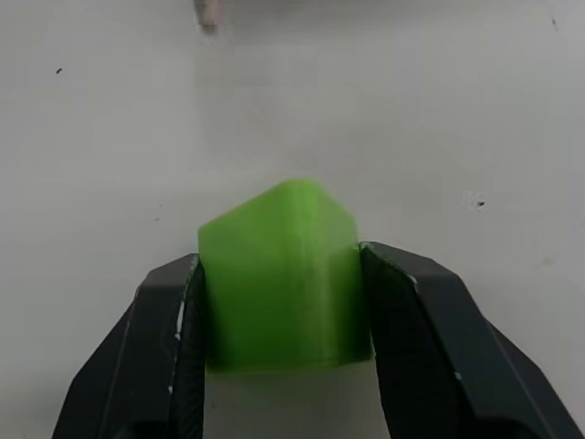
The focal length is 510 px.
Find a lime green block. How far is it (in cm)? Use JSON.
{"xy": [279, 257], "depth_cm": 8.0}
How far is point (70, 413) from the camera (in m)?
0.06
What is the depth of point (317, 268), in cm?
7.8
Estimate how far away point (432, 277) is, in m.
0.07
